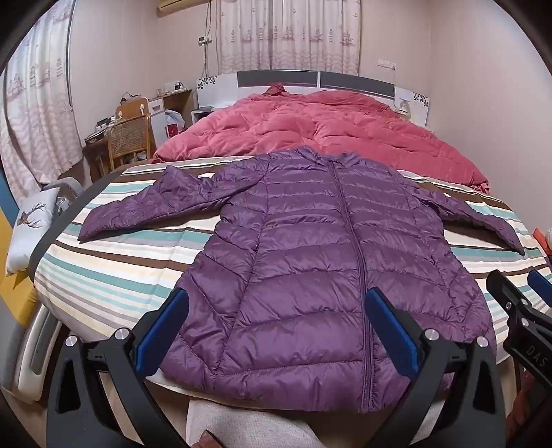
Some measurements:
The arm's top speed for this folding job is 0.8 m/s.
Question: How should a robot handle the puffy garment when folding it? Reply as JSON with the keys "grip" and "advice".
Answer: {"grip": "gentle pinch on the fabric edges", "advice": "Fold the sleeves in first, move slowly and avoid snagging the zip or tearing the fabric."}

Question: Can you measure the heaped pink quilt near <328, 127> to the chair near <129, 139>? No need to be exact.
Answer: Approximately 1316 mm

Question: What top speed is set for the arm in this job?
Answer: The arm's top speed is set to 0.8 m/s.

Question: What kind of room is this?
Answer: A bedroom

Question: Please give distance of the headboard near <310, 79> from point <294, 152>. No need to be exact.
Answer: Approximately 1974 mm

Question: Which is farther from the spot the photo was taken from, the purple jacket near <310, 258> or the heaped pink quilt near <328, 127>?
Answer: The heaped pink quilt

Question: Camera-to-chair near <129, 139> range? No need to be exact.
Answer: Approximately 1127 mm

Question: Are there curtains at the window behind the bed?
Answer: Yes, there are.

